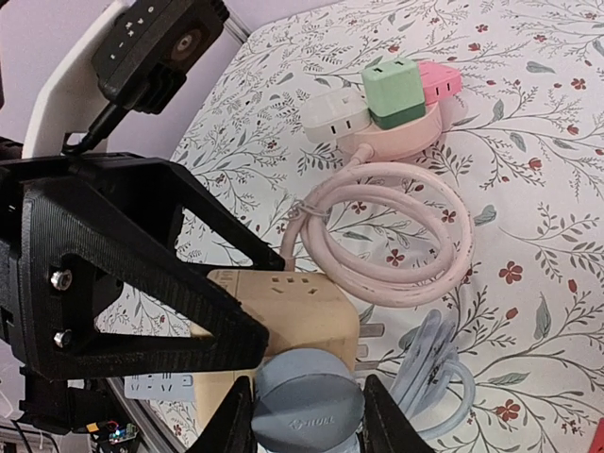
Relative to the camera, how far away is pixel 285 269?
0.154 meters

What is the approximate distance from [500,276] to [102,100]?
25.6cm

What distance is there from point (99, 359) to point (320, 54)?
476 mm

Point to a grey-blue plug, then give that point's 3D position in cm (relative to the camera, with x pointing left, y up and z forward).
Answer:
(307, 401), at (-0.1, -4.8, 7.9)

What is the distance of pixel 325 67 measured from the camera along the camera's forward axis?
0.417 metres

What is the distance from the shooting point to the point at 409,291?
133 millimetres

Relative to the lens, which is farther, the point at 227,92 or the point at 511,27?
the point at 227,92

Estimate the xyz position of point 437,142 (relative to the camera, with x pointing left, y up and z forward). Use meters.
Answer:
(-0.123, 0.075, 0.271)

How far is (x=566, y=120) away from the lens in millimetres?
204

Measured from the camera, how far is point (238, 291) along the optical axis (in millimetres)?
109

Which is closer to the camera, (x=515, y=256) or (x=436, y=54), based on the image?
(x=515, y=256)

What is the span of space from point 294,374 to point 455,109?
287 mm

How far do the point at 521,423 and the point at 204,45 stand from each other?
0.273m

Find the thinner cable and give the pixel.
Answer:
(430, 372)

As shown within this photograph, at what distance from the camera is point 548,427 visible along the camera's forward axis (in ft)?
0.444

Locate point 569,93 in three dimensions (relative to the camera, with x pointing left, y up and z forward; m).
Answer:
(-0.245, 0.121, 0.208)

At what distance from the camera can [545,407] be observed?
0.468ft

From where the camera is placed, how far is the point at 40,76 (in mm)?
381

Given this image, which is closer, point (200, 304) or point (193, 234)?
point (200, 304)
